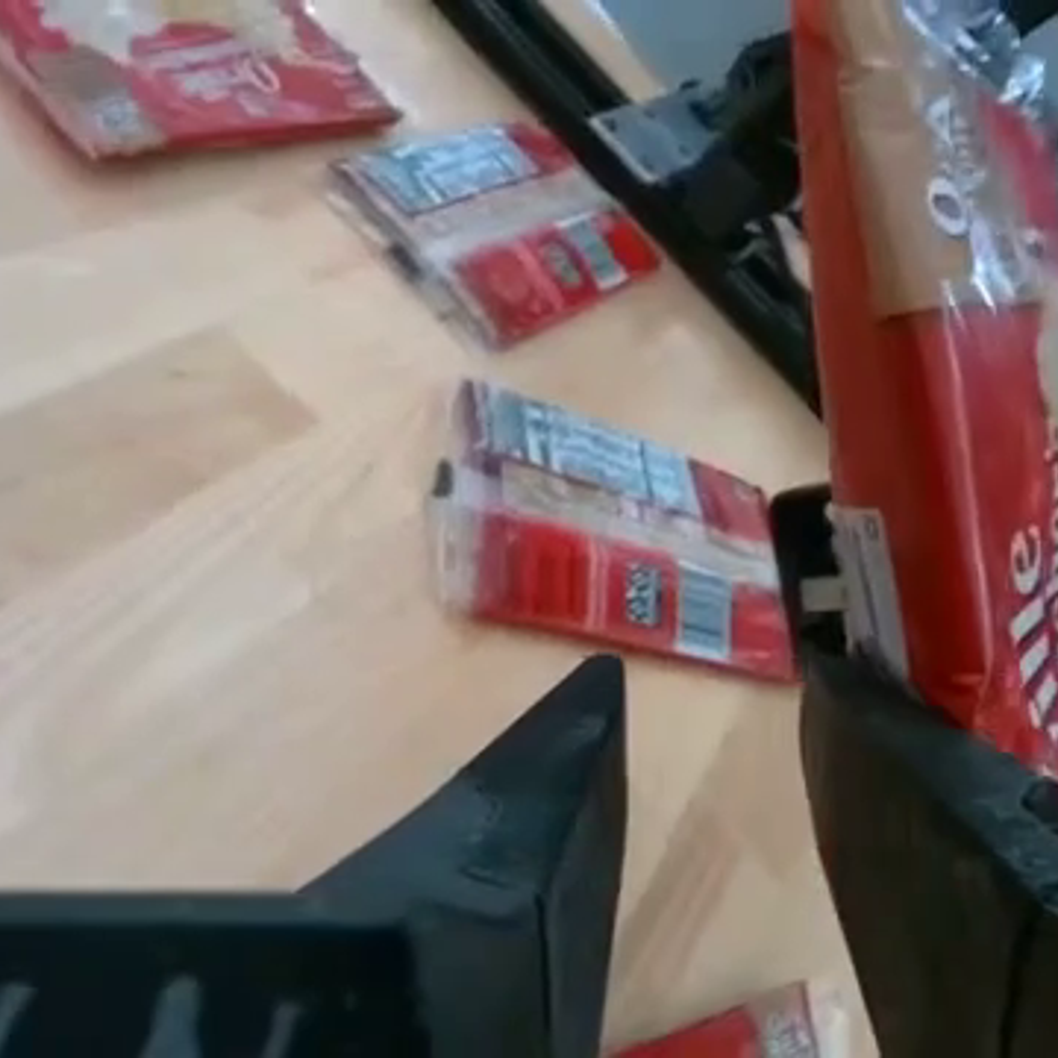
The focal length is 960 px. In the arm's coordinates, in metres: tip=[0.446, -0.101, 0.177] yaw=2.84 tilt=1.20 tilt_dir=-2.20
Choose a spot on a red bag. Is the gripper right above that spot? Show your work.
Red bag: pixel (956, 357)
Spot straight below the gripper: (181, 1036)
Error right in the image ≈ 0.000 m
Error up in the image ≈ 0.024 m
Image right, in the arm's axes = (cos(yaw), sin(yaw)) = (cos(2.84), sin(2.84)) = (-0.955, 0.297)
Image up, in the arm's axes = (-sin(yaw), cos(yaw)) = (-0.297, -0.955)
Move = error right × image right + error up × image up = 0.000 × (-0.955, 0.297) + 0.024 × (-0.297, -0.955) = (-0.007, -0.023) m
Goal = tip + move = (0.446, -0.101) + (-0.007, -0.023) = (0.439, -0.124) m
Distance to move = √((-0.007)² + (-0.023)²) = 0.024 m
Lined up (within 0.02 m)? 0.024 ≥ 0.02, so no
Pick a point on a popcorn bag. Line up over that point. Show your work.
Popcorn bag: pixel (160, 74)
Spot straight below the gripper: (181, 1036)
Error right in the image ≈ -0.113 m
Error up in the image ≈ 0.301 m
Image right, in the arm's axes = (cos(yaw), sin(yaw)) = (cos(2.84), sin(2.84)) = (-0.955, 0.297)
Image up, in the arm's axes = (-sin(yaw), cos(yaw)) = (-0.297, -0.955)
Move = error right × image right + error up × image up = -0.113 × (-0.955, 0.297) + 0.301 × (-0.297, -0.955) = (0.019, -0.321) m
Goal = tip + move = (0.446, -0.101) + (0.019, -0.321) = (0.465, -0.422) m
Distance to move = √(0.019² + (-0.321)²) = 0.322 m
Lined up already (within 0.02 m)? 0.322 ≥ 0.02, so no
